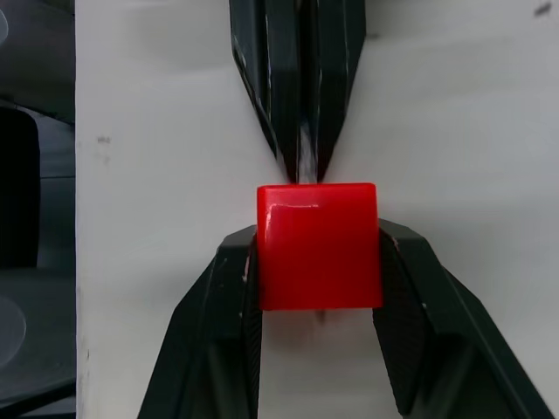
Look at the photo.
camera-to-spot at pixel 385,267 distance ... 0.077m
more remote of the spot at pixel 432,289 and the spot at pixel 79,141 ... the spot at pixel 79,141
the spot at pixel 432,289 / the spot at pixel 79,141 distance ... 0.110m
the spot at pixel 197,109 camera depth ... 0.109m
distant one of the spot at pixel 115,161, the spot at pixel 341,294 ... the spot at pixel 115,161
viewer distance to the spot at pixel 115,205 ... 0.106m
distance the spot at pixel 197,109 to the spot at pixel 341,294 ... 0.072m
